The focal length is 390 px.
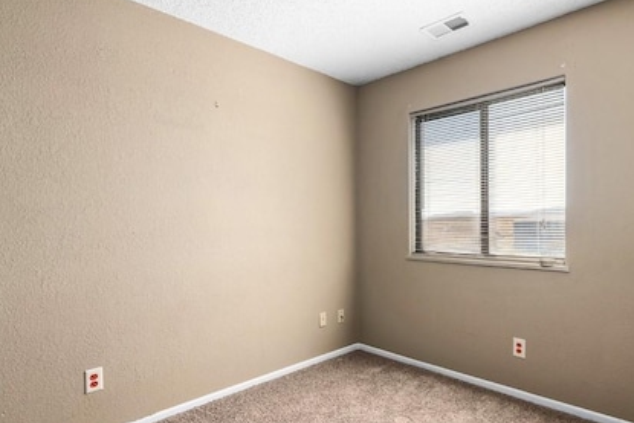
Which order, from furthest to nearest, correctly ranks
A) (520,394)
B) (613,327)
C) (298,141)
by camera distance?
1. (298,141)
2. (520,394)
3. (613,327)

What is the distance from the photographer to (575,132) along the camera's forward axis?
226 cm

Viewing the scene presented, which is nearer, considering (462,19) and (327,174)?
(462,19)

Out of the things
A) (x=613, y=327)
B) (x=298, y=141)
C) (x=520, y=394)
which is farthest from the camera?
(x=298, y=141)

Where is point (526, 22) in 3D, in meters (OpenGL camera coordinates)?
(1.34, 1.20, -2.44)

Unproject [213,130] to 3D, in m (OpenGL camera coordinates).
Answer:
(-0.68, 0.53, -2.77)

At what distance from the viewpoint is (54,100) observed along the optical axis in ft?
7.18

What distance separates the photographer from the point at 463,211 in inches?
115

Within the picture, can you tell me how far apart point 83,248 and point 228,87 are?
4.50 feet

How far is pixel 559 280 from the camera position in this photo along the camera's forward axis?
2297mm

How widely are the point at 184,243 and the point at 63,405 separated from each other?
104 centimetres

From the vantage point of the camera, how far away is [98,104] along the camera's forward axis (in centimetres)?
232

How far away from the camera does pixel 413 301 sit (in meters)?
3.16

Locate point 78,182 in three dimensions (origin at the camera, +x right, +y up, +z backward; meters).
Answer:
(-1.25, 0.14, -2.24)

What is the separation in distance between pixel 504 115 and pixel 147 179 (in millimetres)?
2382

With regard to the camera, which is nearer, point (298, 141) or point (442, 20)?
point (442, 20)

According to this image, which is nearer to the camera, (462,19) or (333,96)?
(462,19)

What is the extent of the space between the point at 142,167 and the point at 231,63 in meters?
0.97

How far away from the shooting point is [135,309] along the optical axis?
239 cm

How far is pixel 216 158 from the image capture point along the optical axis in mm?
2776

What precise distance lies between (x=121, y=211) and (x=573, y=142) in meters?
2.70

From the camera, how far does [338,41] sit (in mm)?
2852

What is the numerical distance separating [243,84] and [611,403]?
10.2ft
